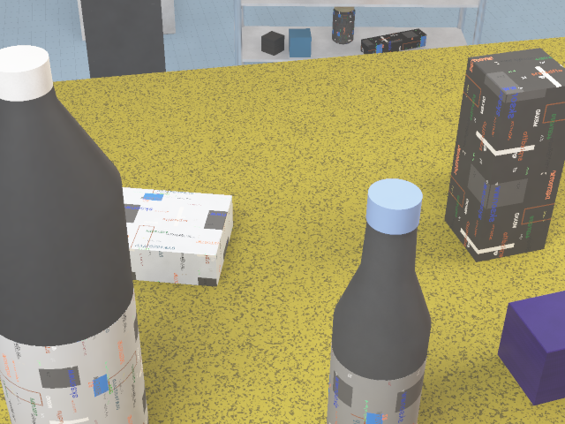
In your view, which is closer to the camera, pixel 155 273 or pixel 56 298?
pixel 56 298

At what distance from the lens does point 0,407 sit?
0.671m

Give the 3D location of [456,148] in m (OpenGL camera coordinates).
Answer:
(0.158, 0.057, -0.815)

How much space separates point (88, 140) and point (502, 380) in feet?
1.275

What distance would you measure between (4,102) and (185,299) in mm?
352

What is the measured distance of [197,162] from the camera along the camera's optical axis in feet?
3.098

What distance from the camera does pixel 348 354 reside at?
542mm

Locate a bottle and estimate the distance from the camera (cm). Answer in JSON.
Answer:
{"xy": [381, 318], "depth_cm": 52.3}

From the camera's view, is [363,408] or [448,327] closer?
[363,408]

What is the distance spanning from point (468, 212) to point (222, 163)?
0.270 m

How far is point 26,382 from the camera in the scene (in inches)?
20.72

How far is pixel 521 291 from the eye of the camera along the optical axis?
784mm

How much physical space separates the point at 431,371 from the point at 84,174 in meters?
0.353

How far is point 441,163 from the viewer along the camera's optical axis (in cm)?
94.9

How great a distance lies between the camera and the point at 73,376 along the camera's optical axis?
0.523 metres

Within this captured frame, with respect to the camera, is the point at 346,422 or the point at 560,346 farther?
the point at 560,346

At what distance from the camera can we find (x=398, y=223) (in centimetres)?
49.2

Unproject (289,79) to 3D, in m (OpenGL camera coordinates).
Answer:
(0.008, 0.161, -1.096)
